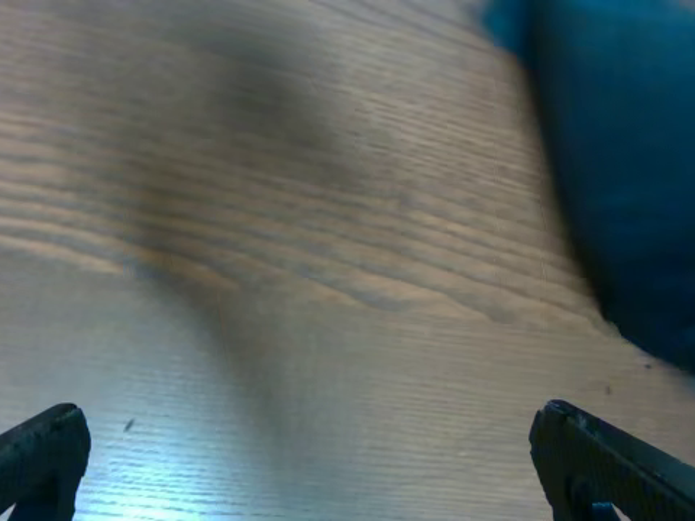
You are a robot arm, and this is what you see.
Right now, the navy fabric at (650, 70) is 421 millimetres from the gripper tips.
